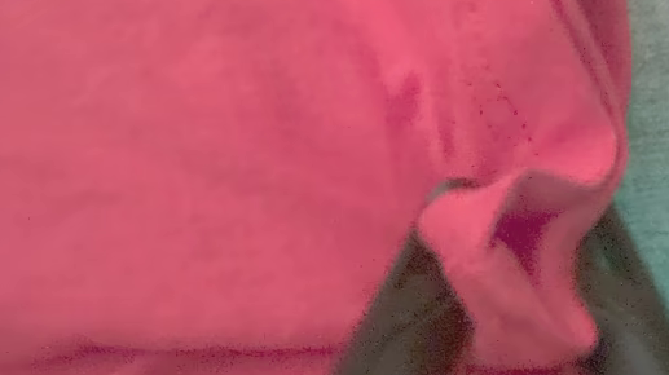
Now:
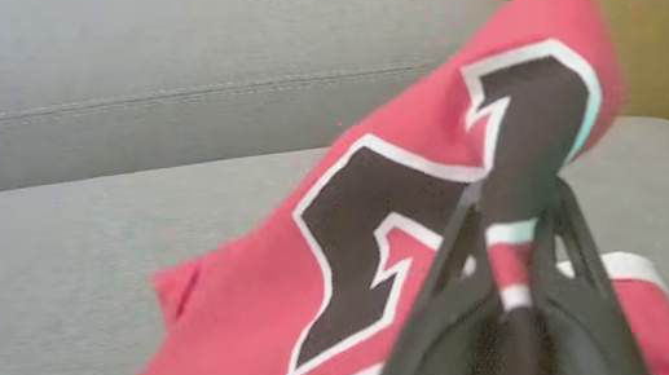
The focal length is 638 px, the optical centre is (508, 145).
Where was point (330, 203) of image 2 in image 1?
moved
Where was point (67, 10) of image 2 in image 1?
out of view
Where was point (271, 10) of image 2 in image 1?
out of view
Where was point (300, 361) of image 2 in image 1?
moved
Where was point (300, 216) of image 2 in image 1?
moved
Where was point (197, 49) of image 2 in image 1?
out of view
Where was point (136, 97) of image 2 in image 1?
out of view
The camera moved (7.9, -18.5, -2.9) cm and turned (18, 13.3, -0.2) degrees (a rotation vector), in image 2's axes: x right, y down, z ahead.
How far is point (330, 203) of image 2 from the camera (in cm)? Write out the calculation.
Same point in image 1: it moved, so can't triangulate
Depth by eye ≈ 12.7 cm
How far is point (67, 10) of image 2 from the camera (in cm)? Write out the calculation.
Same point in image 1: out of view, so can't triangulate
Depth by eye ≈ 47.5 cm
